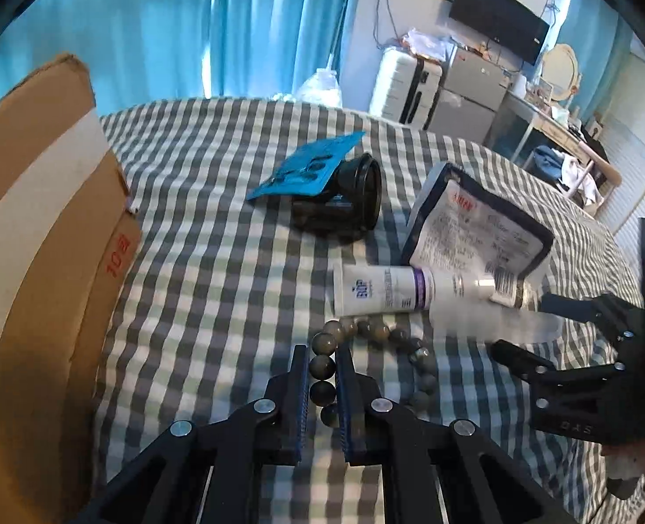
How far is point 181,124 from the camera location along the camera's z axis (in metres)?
0.24

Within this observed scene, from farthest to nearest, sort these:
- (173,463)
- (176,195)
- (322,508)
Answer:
(176,195) > (322,508) > (173,463)

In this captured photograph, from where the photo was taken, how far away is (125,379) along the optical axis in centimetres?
11.2

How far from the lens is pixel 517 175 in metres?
0.27

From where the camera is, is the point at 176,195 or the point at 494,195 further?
the point at 176,195

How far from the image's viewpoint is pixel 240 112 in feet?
0.81

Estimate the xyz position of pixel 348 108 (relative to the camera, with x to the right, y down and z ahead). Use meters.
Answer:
(0.178, -1.066, 1.651)

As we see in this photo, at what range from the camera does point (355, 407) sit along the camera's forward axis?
2.95 inches

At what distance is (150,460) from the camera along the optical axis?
46 millimetres

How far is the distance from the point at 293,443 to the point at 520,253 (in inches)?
7.91

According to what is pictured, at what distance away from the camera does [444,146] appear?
258 millimetres

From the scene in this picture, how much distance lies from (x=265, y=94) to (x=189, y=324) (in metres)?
1.98

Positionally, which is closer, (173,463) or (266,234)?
(173,463)

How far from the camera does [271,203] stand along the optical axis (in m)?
0.20

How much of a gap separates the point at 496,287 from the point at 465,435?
14.8cm

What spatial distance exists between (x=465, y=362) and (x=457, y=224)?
95 mm

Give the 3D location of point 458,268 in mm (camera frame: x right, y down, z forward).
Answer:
(96, 3, 174)

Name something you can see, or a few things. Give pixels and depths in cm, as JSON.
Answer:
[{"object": "white suitcase", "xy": [403, 90], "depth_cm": 119.4}]
